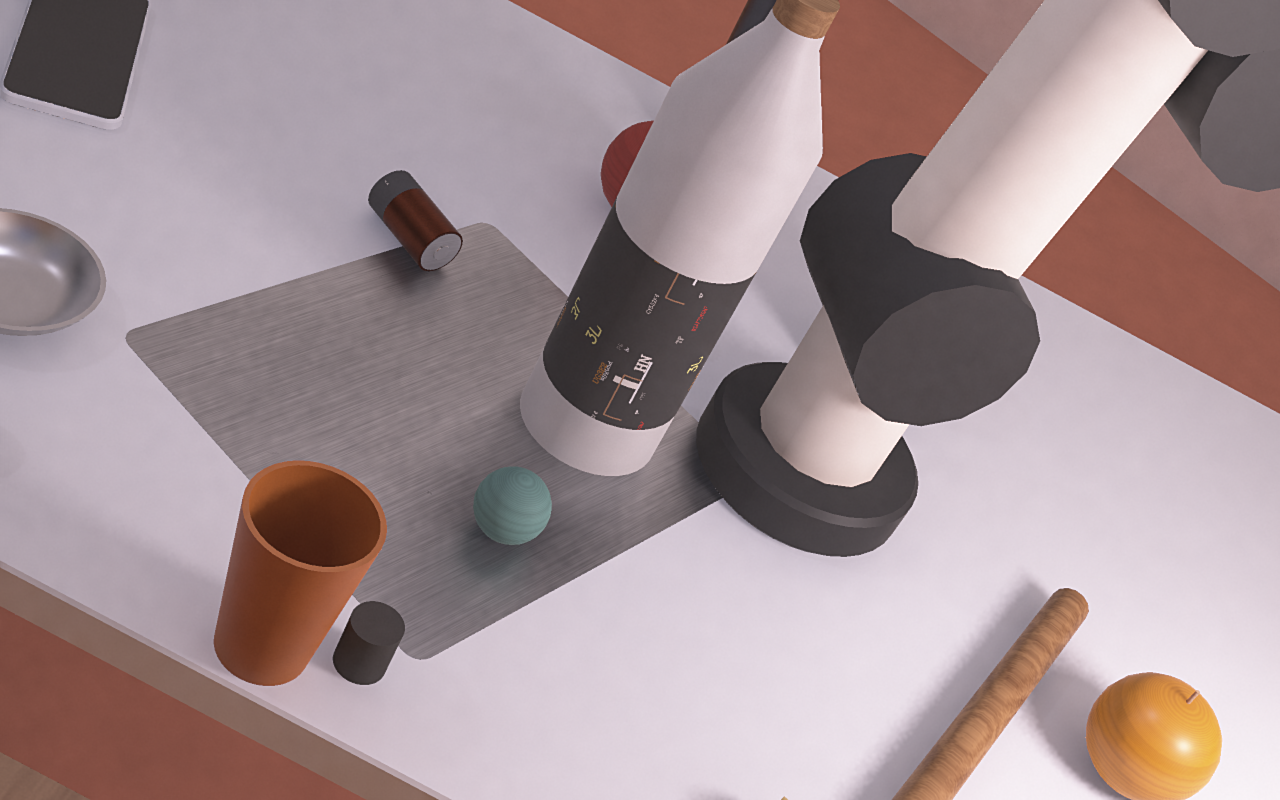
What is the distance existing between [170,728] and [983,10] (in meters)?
2.22

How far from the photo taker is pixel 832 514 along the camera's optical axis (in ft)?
3.43

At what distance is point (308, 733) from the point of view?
836 millimetres

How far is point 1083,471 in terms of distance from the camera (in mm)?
1247

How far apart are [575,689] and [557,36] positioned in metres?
0.65

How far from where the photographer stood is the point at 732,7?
3083 millimetres

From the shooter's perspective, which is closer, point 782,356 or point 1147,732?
point 1147,732

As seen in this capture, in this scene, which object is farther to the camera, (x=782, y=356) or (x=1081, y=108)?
(x=782, y=356)

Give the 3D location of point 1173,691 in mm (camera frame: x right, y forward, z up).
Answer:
(301, 996, -164)

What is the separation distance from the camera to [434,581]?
3.055 feet

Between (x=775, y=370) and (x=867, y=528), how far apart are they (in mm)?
129

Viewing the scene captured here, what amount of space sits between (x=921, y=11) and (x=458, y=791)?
2.73m

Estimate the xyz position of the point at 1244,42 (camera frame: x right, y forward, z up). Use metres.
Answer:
(0.294, 0.859, 0.174)

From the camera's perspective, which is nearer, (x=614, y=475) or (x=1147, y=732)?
(x=1147, y=732)

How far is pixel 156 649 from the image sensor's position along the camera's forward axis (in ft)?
2.74

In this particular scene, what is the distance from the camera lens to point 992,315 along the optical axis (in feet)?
3.15

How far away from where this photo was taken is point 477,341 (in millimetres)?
1087
